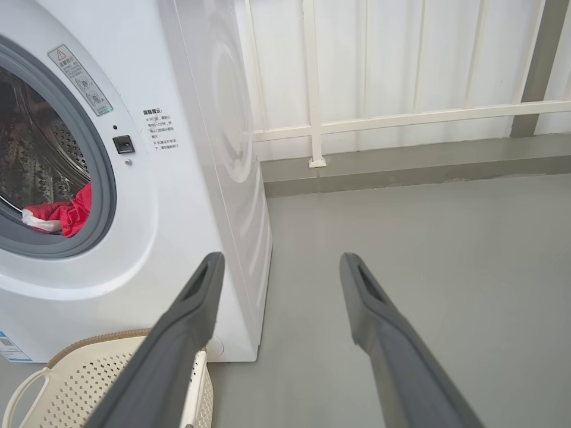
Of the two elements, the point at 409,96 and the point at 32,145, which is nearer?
the point at 32,145

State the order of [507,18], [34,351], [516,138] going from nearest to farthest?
[34,351]
[507,18]
[516,138]

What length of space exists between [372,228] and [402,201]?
0.195 meters

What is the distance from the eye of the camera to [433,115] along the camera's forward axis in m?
1.128

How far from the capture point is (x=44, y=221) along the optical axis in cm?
48.9

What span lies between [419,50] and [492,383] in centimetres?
104.9

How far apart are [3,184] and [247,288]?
504mm

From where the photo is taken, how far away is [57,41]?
0.303 metres

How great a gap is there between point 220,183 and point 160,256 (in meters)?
0.143

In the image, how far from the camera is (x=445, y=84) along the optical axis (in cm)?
112.9

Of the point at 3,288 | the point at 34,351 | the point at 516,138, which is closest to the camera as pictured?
the point at 3,288

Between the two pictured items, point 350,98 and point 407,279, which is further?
point 350,98

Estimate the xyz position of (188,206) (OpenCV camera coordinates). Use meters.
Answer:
(-0.129, -0.009, 0.386)

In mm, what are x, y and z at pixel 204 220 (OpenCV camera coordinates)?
(-111, 10, 396)

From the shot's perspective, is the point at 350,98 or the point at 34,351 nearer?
the point at 34,351

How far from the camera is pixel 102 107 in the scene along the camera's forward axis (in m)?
0.340

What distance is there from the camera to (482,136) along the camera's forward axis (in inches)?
50.18

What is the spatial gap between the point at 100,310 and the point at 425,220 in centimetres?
89.2

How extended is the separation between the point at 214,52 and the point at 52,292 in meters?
0.500

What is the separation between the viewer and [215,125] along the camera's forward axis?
421 mm

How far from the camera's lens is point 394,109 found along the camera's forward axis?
118.5 cm

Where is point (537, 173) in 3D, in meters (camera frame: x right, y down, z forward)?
(0.915, -0.146, 1.079)

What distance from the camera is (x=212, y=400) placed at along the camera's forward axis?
1.652 ft
